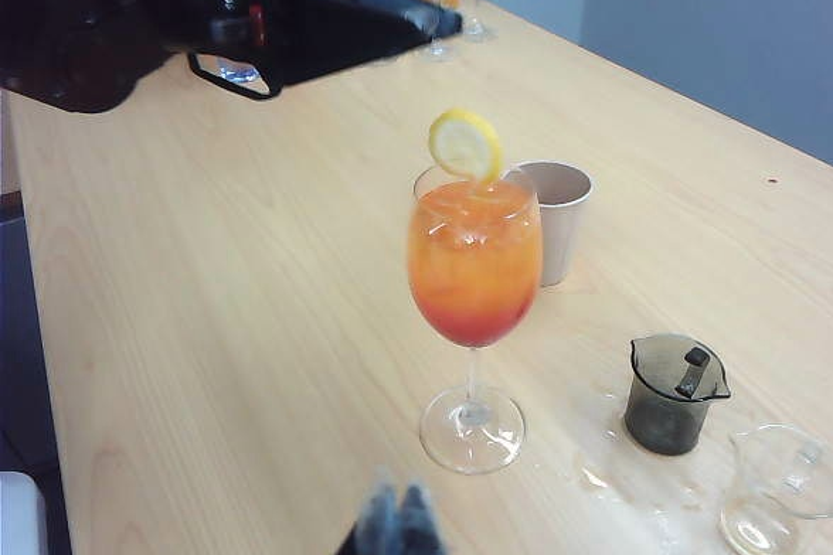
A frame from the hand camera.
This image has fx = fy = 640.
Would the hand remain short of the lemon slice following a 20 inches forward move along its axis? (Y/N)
N.
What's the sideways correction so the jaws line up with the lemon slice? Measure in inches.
0.2 inches to the right.
